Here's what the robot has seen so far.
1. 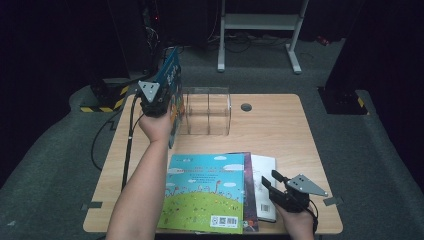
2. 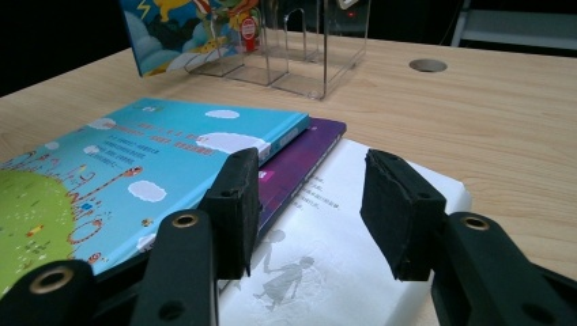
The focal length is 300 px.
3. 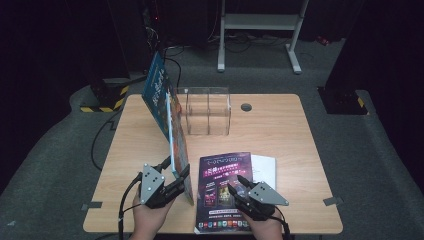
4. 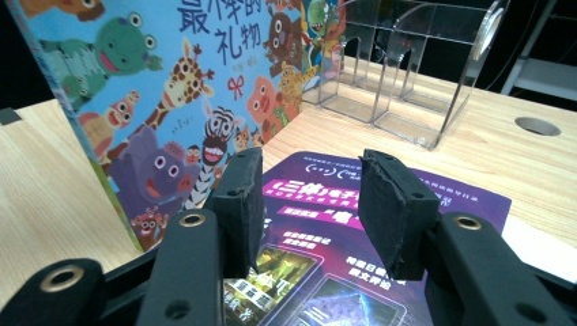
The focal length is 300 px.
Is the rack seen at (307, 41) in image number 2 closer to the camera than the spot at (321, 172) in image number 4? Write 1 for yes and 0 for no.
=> 0
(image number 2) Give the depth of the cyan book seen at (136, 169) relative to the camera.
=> about 210 mm
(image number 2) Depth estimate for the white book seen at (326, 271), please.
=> about 145 mm
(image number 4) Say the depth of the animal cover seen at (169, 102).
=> about 196 mm
